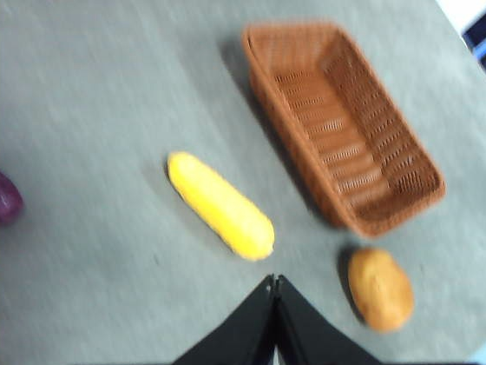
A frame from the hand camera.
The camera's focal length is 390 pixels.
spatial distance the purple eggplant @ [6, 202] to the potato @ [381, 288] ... 13.6 inches
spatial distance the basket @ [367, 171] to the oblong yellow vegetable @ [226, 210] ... 10.0 inches
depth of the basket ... 21.8 inches
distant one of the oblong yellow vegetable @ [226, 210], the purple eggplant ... the oblong yellow vegetable
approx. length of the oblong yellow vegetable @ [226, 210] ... 5.5 inches
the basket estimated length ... 11.7 inches
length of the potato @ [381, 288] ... 3.4 inches
